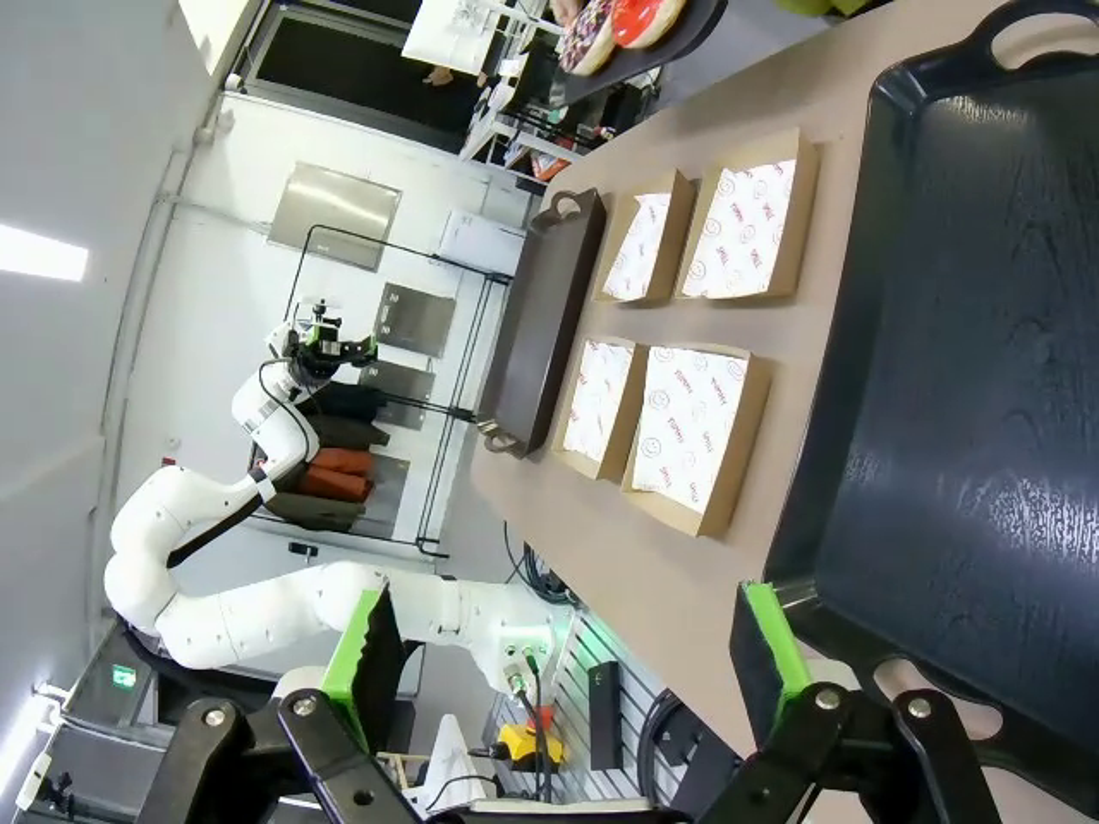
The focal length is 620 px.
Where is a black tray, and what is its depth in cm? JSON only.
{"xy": [505, 399], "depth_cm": 103.6}
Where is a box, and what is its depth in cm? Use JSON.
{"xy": [749, 224], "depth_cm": 49.7}
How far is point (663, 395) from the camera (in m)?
0.55
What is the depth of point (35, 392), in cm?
214.6
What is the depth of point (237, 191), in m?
3.55
